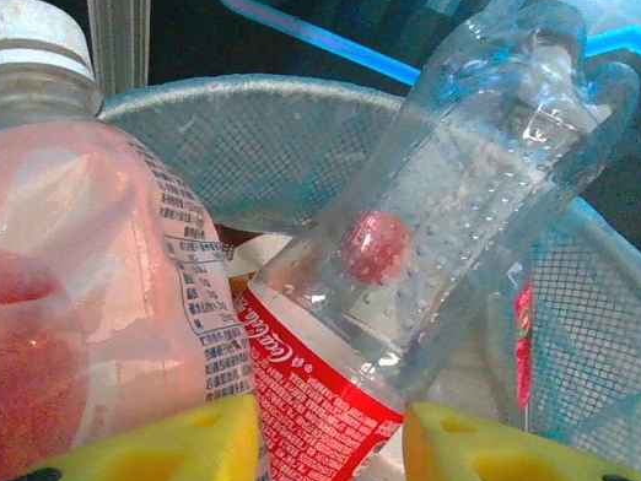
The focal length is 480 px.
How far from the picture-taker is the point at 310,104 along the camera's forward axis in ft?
0.534

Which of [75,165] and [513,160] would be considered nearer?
[75,165]

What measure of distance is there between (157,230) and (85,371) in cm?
2.9

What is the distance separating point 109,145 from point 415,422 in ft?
0.254

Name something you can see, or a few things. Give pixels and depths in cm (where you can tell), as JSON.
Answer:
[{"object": "clear red-labelled bottle", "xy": [469, 177]}, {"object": "bin", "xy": [285, 152], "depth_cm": 17.6}, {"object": "pink bottle", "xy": [39, 300], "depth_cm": 8.2}]

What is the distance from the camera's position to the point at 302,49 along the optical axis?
1.429 feet

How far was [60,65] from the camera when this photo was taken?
10.1 centimetres

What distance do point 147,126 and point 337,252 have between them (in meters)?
0.066

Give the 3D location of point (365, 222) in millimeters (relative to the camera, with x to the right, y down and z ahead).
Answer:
(13, -5, 138)

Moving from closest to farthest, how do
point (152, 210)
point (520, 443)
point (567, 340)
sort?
point (520, 443), point (152, 210), point (567, 340)

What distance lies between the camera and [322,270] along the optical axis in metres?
0.132

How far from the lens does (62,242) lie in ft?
0.278

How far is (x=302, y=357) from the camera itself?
0.372ft

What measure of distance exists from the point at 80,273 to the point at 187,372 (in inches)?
1.02

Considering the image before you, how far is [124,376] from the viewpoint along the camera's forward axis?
0.267ft

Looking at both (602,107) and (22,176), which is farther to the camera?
(602,107)

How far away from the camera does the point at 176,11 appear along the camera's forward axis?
42.8 centimetres

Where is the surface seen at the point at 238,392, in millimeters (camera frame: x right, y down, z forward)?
(-17, 31, 98)
